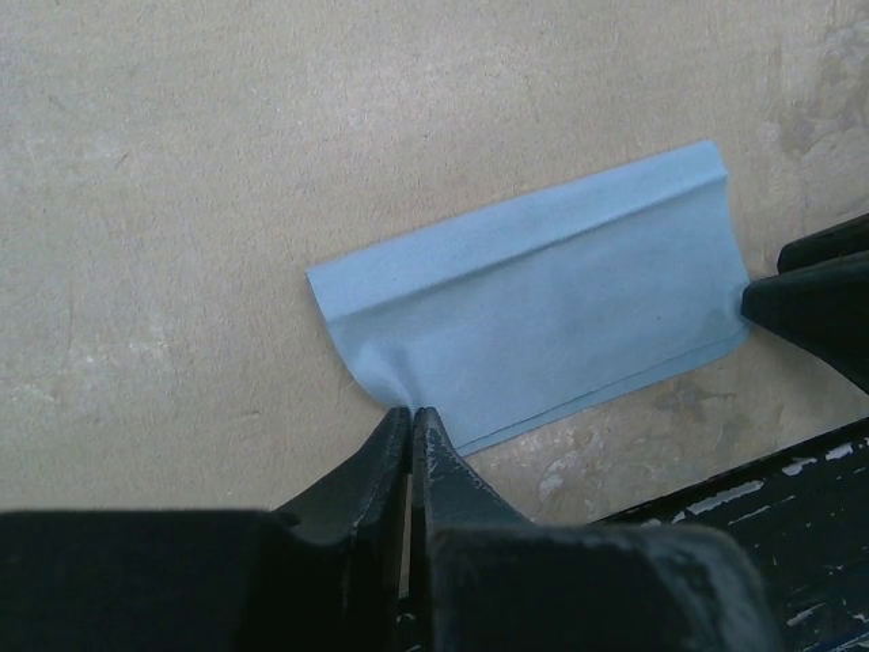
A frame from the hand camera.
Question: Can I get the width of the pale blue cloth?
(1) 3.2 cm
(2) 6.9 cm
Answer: 2

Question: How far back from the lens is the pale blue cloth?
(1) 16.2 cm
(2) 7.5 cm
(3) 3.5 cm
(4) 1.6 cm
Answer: 1

